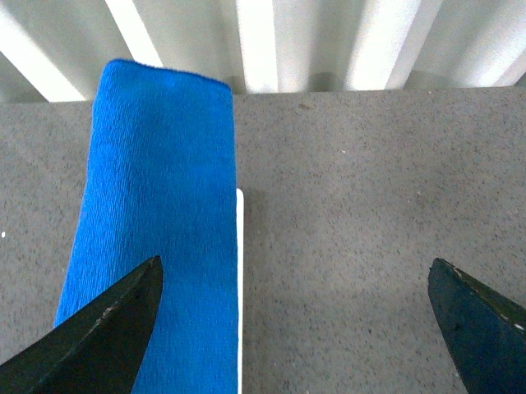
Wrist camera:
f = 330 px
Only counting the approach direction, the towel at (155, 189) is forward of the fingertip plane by 12.1cm.
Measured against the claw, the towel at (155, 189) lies left.
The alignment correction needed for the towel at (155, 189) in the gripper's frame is 8.2cm to the left and 3.5cm down.
